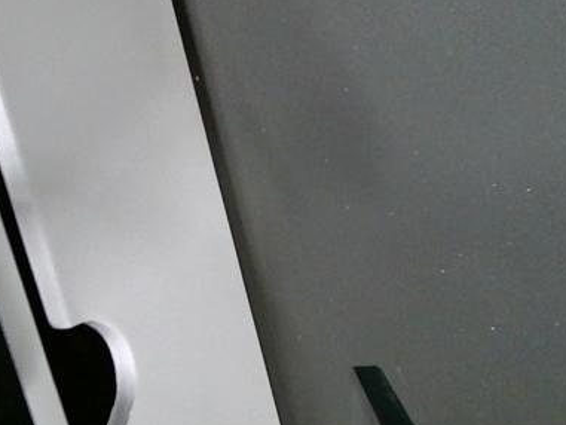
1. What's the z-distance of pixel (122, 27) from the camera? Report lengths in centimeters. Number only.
19.9
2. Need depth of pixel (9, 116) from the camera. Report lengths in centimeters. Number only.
14.8
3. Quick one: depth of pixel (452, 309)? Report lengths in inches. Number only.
9.4
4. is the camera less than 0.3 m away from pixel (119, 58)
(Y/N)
Y
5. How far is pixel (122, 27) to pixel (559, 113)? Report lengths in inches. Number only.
6.1
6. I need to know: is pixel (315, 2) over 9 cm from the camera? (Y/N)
Y
